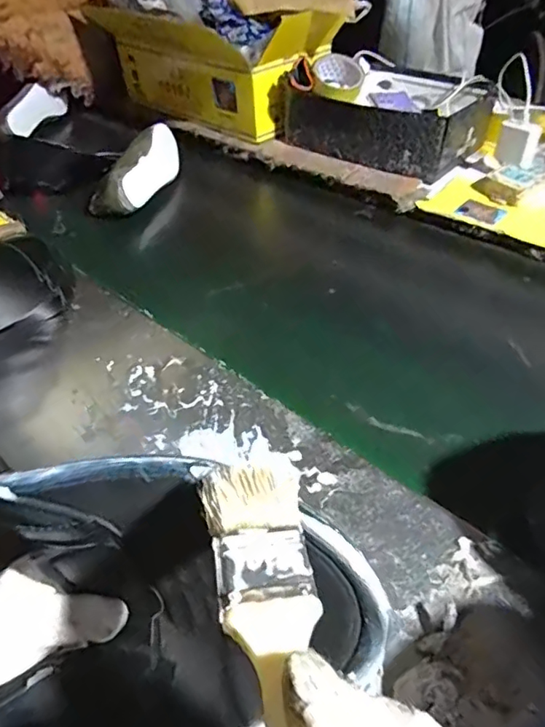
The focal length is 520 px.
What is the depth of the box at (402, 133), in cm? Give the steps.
Endpoints: (283, 110), (486, 136)
Real size ≈ 37.4 cm
Size in pixels = √((486 - 283)² + (136 - 110)²) = 205 px
Depth = focal length × real size / size in pixels = 520 × 37.4 / 205 = 94.9 cm
